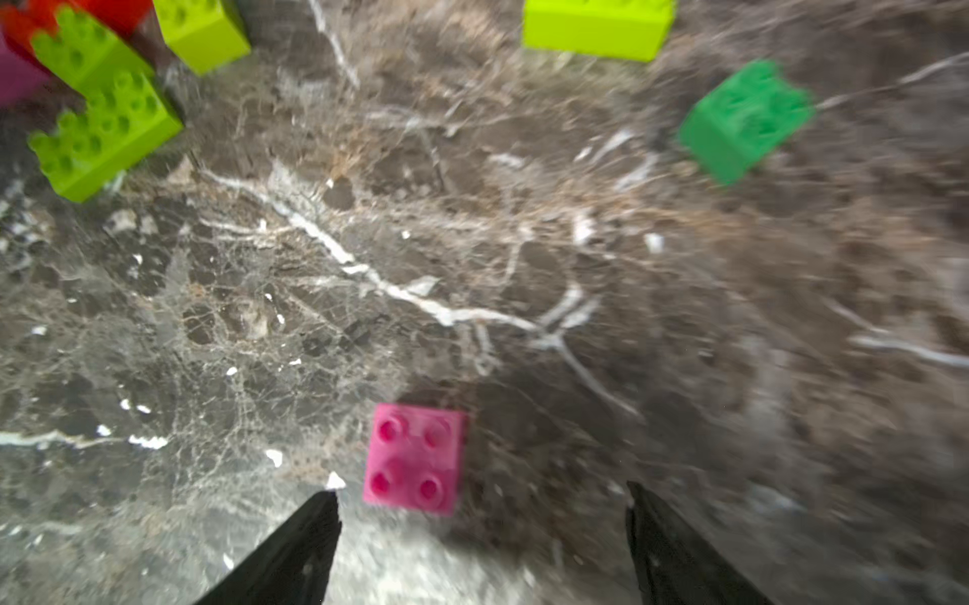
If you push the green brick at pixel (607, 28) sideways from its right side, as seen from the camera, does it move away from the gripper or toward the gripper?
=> toward the gripper
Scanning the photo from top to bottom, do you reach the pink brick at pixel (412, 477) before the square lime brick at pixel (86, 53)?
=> no
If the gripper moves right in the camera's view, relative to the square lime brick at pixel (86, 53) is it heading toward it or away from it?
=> away from it
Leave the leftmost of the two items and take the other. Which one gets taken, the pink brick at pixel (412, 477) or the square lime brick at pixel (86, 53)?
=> the pink brick
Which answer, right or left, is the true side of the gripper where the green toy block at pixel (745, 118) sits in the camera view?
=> right
